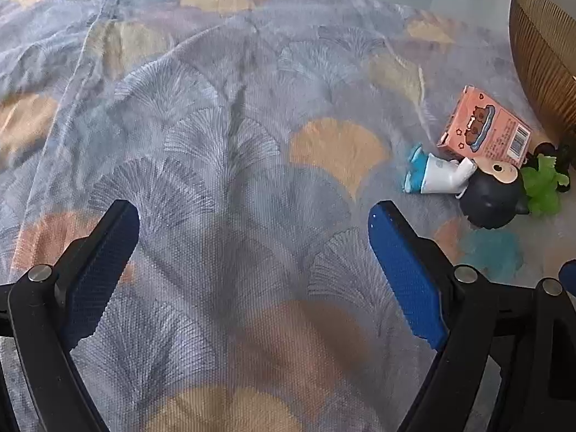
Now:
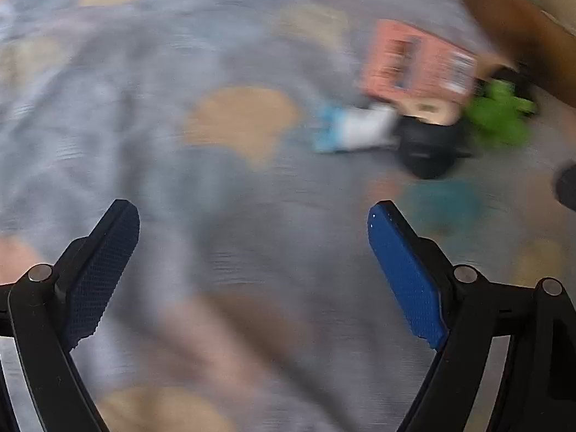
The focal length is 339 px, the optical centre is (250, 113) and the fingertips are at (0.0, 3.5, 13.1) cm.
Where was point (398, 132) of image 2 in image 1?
[467, 184]
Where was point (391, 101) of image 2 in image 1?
[465, 157]
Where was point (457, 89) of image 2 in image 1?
[514, 156]
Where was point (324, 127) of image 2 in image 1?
[408, 169]
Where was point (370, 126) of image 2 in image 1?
[449, 175]
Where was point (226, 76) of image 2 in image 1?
[326, 106]
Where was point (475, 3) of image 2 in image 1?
[532, 82]
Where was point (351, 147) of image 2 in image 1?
[430, 190]
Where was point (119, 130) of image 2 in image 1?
[225, 135]
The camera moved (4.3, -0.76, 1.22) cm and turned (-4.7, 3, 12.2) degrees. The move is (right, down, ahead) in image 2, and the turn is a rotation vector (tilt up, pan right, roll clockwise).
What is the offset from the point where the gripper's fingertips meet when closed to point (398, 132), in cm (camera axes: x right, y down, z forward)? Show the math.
Match in image 1: (467, 184)
Lens distortion: too large to triangulate
Depth ≈ 13.0 cm
Right of the camera ≈ 6.1 cm
Down from the camera ≈ 0.8 cm
Offset = (right, down, depth) - fingertips = (6.1, 0.8, 13.0) - (0.0, 3.5, 13.1) = (6.1, -2.7, -0.1) cm
Between the fingers? no
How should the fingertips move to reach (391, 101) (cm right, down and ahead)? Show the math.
Match in image 1: (465, 157)
Lens distortion: too large to triangulate
Depth ≈ 16.2 cm
Right of the camera ≈ 7.2 cm
Down from the camera ≈ -0.6 cm
Offset = (right, down, depth) - fingertips = (7.2, -0.6, 16.2) - (0.0, 3.5, 13.1) = (7.2, -4.1, 3.1) cm
Between the fingers? no
